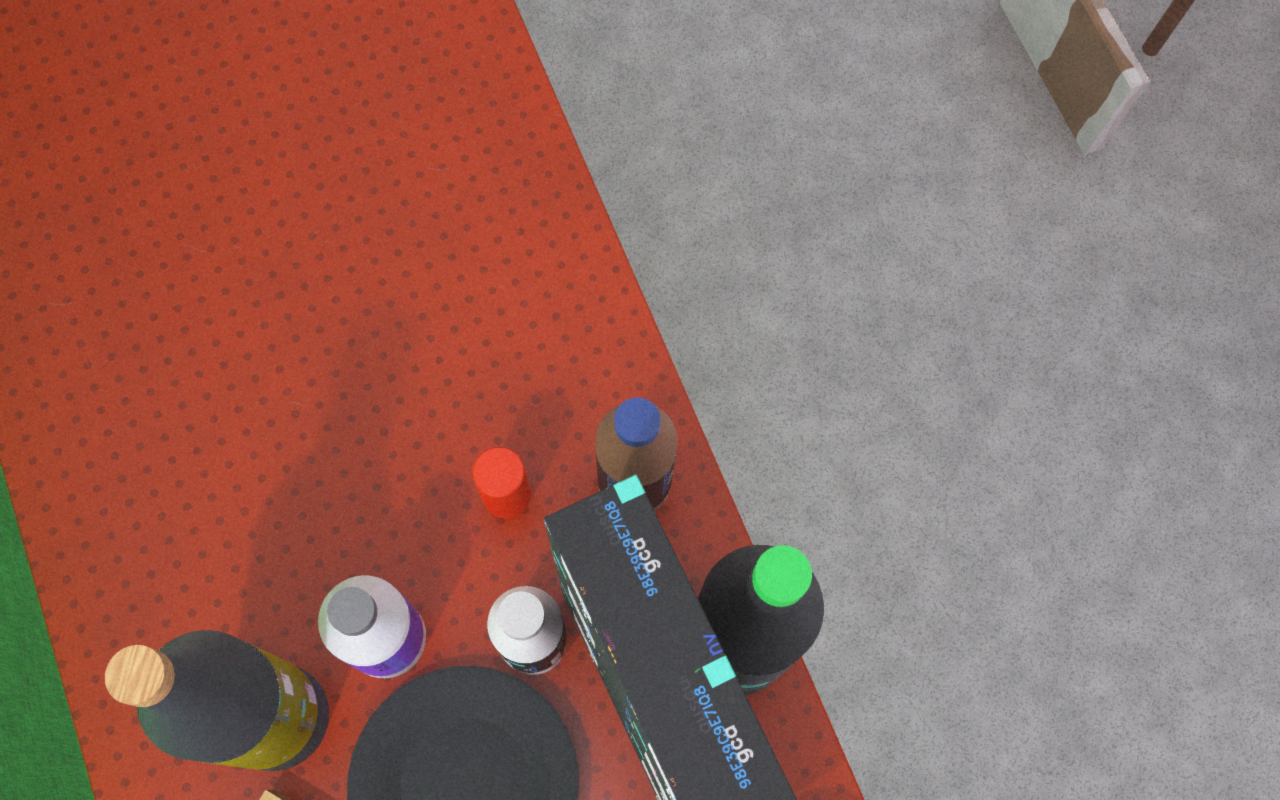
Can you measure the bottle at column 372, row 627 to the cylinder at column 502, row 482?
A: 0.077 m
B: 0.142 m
B
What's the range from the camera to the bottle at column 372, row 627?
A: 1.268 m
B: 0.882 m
B
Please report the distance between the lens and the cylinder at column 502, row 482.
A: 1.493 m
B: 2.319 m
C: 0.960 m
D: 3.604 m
C
